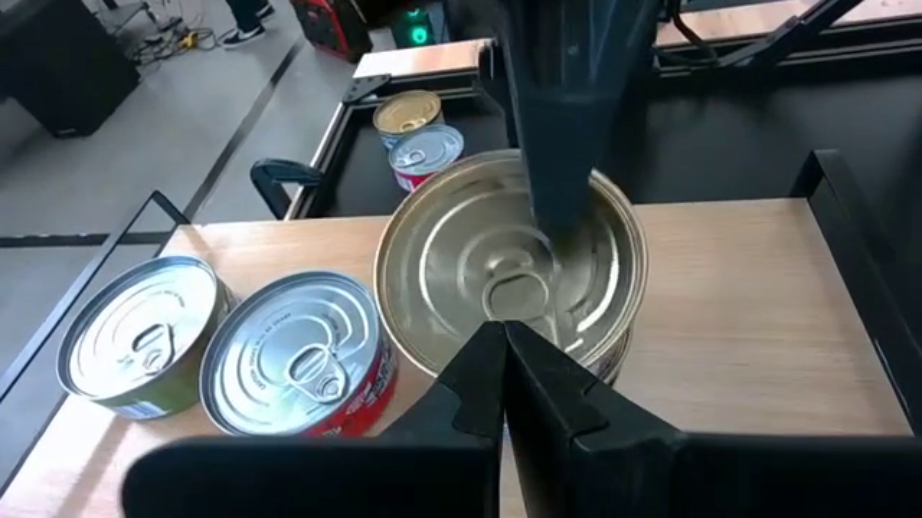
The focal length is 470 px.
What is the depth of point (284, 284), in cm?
23.8
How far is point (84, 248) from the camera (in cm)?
212.2
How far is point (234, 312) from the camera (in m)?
0.23
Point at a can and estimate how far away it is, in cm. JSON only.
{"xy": [298, 364], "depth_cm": 20.9}
